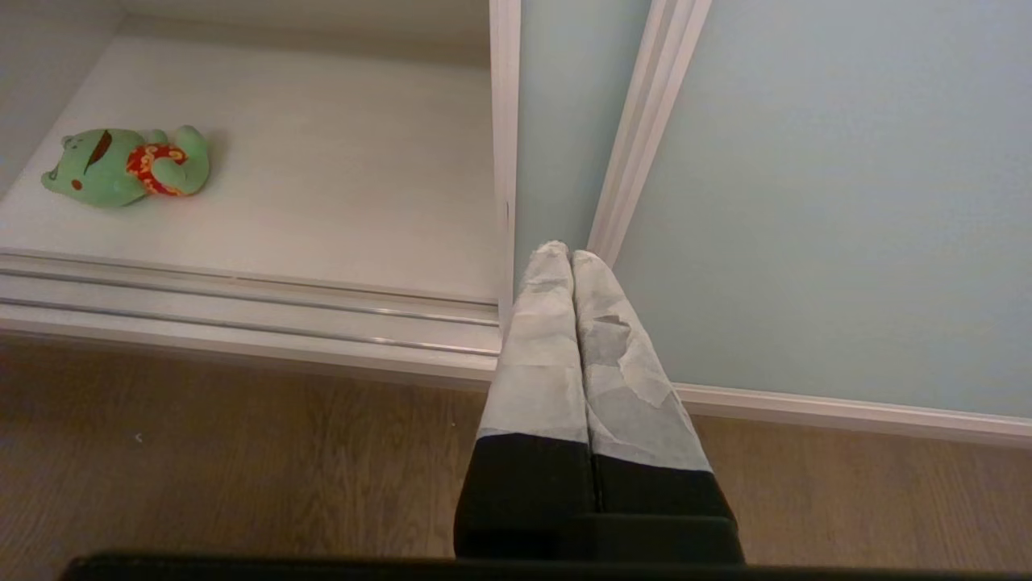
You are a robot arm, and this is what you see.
Query: Exceeds 4 centimeters in width: the green plush toy? True or false?
Result: true
